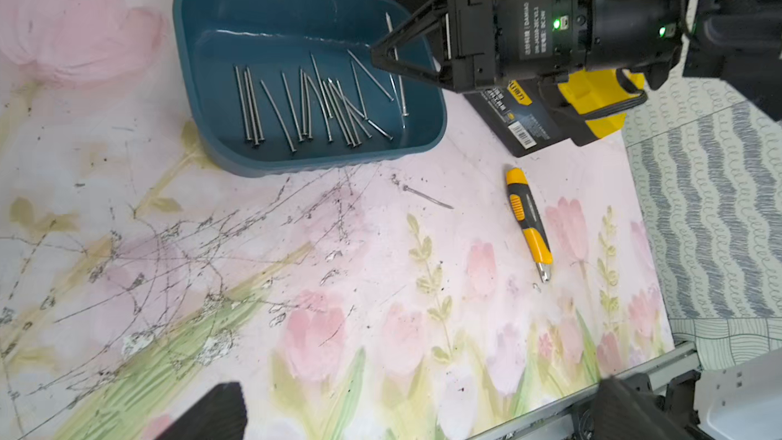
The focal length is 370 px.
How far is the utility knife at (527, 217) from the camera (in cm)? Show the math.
Actual span ≈ 15.8 cm
Edge pixels: (509, 168), (549, 278)
Apparent span = √((549 − 509)² + (278 − 168)²) = 117 px
Distance = focal length × actual span ÷ apparent span = 370 × 15.8 ÷ 117 = 50.0 cm
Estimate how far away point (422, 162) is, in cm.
46.0
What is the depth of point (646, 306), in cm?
67.0
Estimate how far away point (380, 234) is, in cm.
40.2
